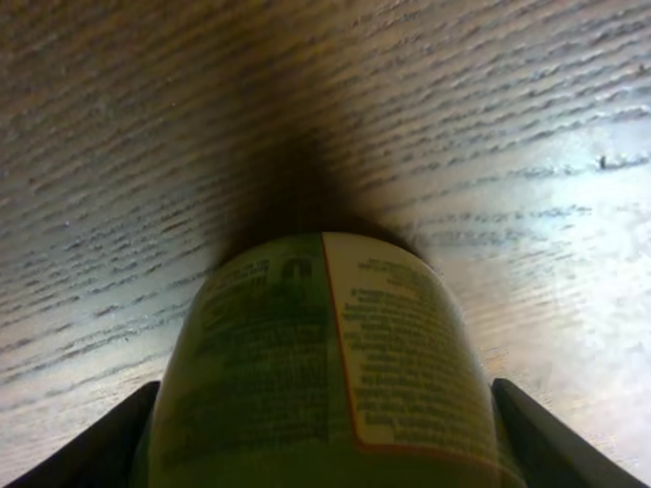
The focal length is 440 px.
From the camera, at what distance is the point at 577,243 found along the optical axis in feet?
0.320

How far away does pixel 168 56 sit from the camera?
7.6 centimetres

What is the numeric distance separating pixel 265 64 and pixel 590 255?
82 millimetres

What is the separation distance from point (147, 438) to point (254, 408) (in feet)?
0.077

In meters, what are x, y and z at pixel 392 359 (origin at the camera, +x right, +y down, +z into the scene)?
(0.010, 0.017, 0.065)

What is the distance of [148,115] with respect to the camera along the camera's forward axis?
0.269 ft

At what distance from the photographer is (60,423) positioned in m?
0.138

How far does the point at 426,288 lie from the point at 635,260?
0.054 m

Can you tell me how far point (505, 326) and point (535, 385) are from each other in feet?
0.092

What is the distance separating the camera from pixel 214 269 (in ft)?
0.336

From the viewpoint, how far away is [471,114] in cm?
8.1

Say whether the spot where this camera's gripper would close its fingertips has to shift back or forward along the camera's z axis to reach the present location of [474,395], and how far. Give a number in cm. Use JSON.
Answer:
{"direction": "back", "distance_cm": 2.3}

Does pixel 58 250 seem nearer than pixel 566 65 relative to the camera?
No

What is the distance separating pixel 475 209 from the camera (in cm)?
9.3

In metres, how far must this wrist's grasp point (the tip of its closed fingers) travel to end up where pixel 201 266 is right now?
0.042

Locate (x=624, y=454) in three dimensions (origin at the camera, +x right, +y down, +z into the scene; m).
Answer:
(0.102, 0.072, 0.147)

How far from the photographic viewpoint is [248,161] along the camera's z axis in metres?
0.087

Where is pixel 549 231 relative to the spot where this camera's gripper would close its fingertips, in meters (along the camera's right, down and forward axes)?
(0.048, -0.037, 0.001)

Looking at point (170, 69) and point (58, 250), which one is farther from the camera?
point (58, 250)

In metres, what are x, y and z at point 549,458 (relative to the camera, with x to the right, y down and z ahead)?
(0.032, 0.031, 0.062)

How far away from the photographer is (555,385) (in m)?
0.126

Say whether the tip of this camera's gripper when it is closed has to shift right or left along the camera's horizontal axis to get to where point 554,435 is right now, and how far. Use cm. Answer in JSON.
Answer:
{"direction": "right", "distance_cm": 3.4}

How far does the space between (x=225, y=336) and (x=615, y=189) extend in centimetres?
8.3

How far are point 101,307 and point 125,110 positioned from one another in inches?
2.08
